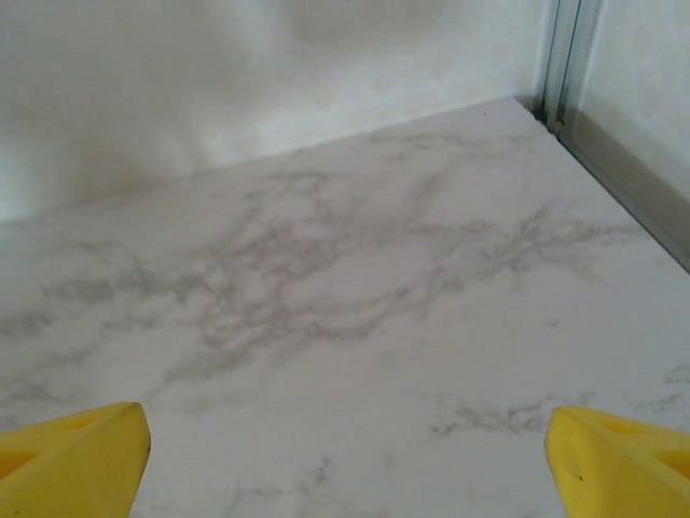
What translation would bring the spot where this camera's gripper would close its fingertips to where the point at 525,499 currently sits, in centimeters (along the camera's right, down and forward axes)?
(9.4, 8.7, 12.6)

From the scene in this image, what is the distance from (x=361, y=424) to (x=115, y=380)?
18.8 centimetres

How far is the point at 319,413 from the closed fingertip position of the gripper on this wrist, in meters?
0.187

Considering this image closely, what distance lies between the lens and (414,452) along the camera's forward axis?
0.244m

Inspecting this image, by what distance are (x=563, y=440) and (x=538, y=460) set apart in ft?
0.561

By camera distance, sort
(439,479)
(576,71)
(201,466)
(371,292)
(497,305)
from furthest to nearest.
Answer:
(576,71) → (371,292) → (497,305) → (201,466) → (439,479)

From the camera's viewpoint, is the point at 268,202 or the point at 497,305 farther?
the point at 268,202

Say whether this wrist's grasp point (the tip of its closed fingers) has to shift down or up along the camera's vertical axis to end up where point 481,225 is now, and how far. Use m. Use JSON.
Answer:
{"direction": "up", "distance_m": 0.068}

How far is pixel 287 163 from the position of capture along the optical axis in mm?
468

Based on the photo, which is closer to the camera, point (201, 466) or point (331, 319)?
point (201, 466)

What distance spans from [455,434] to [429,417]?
1.8 cm

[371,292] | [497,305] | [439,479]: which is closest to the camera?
[439,479]

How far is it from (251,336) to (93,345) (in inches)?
5.31

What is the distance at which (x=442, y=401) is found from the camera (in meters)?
0.261

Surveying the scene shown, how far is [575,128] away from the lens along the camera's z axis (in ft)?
1.527

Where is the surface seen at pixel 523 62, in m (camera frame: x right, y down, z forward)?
(0.193, -0.217, 0.456)

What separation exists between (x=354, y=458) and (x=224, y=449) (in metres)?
0.082

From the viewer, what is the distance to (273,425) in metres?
0.269

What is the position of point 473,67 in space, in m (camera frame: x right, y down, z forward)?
(0.138, -0.209, 0.452)

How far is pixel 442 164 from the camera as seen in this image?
42.0 cm

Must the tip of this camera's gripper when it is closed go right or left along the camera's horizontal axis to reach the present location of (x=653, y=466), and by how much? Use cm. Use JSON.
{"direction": "right", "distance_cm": 4.7}

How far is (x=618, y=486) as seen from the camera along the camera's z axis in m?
0.070

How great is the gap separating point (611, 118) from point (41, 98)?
55.3 cm

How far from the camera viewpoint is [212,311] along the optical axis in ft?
1.124

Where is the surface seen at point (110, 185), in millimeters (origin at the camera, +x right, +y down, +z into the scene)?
(-266, -88, 479)

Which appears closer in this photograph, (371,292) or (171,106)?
(371,292)

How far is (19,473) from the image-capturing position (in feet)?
0.209
